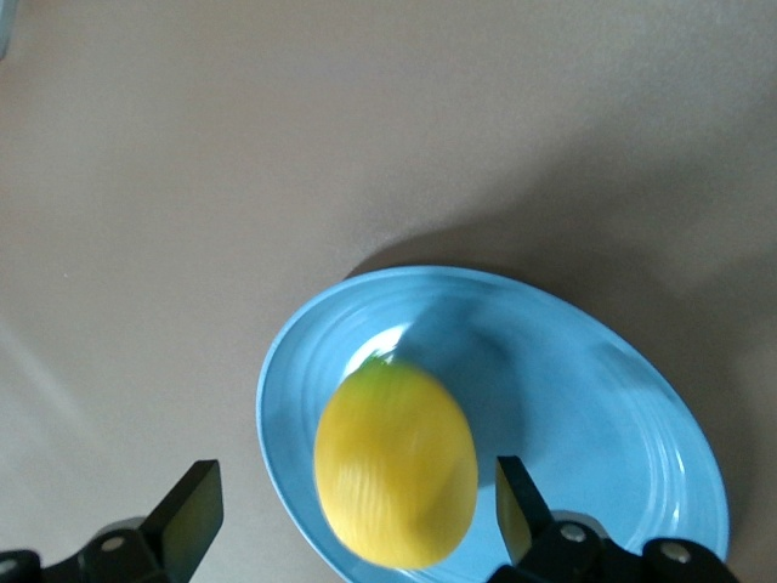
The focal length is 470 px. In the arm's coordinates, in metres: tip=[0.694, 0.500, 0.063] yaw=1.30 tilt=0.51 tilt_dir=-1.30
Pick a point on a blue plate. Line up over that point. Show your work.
Blue plate: at (551, 389)
Where the gripper would land: (360, 464)
Gap right in the image ≈ 0.056 m
Gap up in the image ≈ 0.011 m
Image right, in the arm's axes = (cos(yaw), sin(yaw)) = (cos(1.30), sin(1.30)) = (0.267, 0.964)
Image up, in the arm's axes = (-sin(yaw), cos(yaw)) = (-0.964, 0.267)
Move = gap right * image right + gap up * image up = 0.056 * (0.267, 0.964) + 0.011 * (-0.964, 0.267) = (0.004, 0.057) m
New position = tip + move = (0.694, 0.500) + (0.004, 0.057) = (0.698, 0.557) m
Length of the move = sqrt(0.004^2 + 0.057^2) = 0.057 m
Already lined up (within 0.02 m)? 0.057 >= 0.02, so no
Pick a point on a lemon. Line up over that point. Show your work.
Lemon: at (395, 464)
Where the gripper would land: (360, 464)
Gap right in the image ≈ 0.013 m
Gap up in the image ≈ 0.003 m
Image right, in the arm's axes = (cos(yaw), sin(yaw)) = (cos(1.30), sin(1.30)) = (0.267, 0.964)
Image up, in the arm's axes = (-sin(yaw), cos(yaw)) = (-0.964, 0.267)
Move = gap right * image right + gap up * image up = 0.013 * (0.267, 0.964) + 0.003 * (-0.964, 0.267) = (0.001, 0.013) m
New position = tip + move = (0.694, 0.500) + (0.001, 0.013) = (0.695, 0.513) m
Length of the move = sqrt(0.001^2 + 0.013^2) = 0.013 m
Already lined up (within 0.02 m)? 0.013 < 0.02, so yes
